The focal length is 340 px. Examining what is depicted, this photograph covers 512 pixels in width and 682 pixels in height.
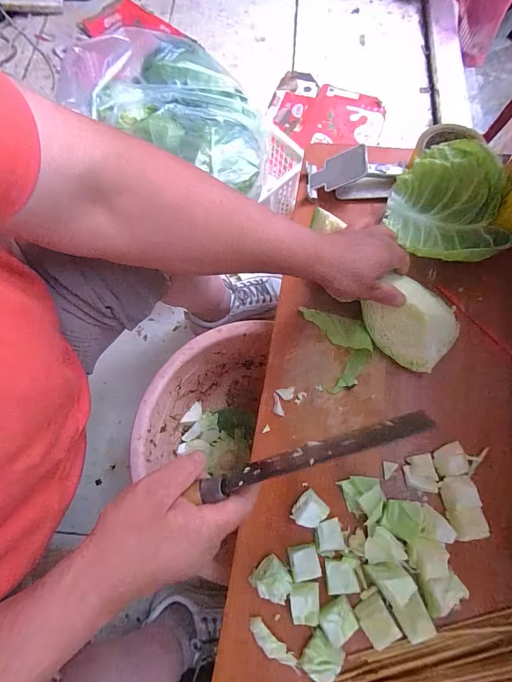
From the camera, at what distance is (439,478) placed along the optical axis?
38.7 cm

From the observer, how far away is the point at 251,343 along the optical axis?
62.5 cm

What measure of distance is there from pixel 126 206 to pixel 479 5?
1581 millimetres

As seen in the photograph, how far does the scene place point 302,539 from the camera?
0.388 meters

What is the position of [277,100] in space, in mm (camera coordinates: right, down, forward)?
(63, -671, 942)

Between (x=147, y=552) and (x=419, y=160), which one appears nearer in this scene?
(x=147, y=552)

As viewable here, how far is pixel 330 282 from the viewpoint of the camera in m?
0.354

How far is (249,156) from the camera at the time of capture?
0.565m

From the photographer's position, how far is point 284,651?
35.6cm

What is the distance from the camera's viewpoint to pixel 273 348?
470mm

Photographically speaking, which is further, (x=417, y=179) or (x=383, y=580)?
(x=417, y=179)

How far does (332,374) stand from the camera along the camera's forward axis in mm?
447

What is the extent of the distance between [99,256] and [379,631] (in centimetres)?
44.2

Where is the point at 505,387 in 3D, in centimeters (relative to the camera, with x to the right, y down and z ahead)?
(30.5, 5.6, 40.8)

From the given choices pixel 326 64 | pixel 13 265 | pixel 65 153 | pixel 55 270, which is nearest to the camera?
pixel 65 153

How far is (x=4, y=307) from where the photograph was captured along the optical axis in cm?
22.6

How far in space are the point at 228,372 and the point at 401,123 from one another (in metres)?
0.925

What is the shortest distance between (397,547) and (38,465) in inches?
14.11

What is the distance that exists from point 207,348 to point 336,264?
30.7cm

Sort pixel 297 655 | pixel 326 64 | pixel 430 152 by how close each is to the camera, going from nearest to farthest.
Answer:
pixel 297 655, pixel 430 152, pixel 326 64

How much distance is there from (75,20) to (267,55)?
59.9cm

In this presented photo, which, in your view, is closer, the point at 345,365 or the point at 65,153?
the point at 65,153

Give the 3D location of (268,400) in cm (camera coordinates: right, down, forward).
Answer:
(1.8, 7.7, 44.5)
